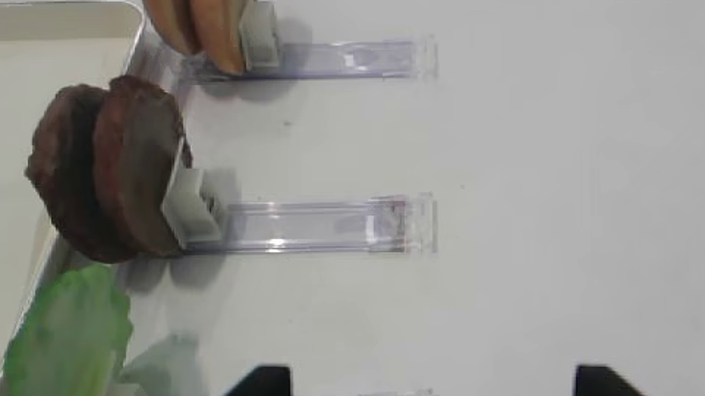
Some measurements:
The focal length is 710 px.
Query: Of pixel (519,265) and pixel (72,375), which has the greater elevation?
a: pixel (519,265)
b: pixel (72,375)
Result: b: pixel (72,375)
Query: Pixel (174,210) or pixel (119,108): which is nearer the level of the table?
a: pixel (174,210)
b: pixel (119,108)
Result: a: pixel (174,210)
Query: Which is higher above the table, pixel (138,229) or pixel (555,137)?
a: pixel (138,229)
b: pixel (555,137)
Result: a: pixel (138,229)
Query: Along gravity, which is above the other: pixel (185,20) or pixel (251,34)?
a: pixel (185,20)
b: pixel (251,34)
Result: a: pixel (185,20)
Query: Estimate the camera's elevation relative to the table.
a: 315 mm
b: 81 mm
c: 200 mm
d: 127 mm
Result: a: 315 mm
